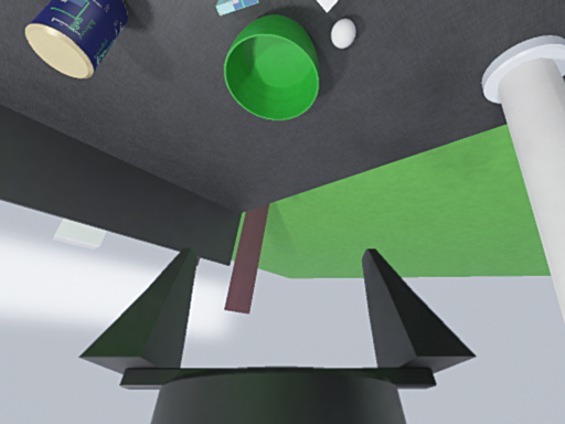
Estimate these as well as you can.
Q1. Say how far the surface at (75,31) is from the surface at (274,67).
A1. 25.7 centimeters

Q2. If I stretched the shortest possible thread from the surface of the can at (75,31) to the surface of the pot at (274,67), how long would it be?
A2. 15.3 centimeters

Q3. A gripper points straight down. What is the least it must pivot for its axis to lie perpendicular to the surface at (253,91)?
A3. 77 deg

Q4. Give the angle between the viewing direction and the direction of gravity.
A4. 66 deg

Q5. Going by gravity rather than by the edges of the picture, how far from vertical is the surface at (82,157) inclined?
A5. 0 deg

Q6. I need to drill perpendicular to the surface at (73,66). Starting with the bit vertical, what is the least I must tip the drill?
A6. 0 deg

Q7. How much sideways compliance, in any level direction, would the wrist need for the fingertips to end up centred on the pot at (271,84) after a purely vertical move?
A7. 13.2 centimeters

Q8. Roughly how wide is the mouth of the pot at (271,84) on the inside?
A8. 13.4 centimeters

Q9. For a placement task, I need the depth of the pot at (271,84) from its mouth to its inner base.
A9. 6.2 centimeters

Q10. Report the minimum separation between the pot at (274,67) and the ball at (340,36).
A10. 2.5 centimeters

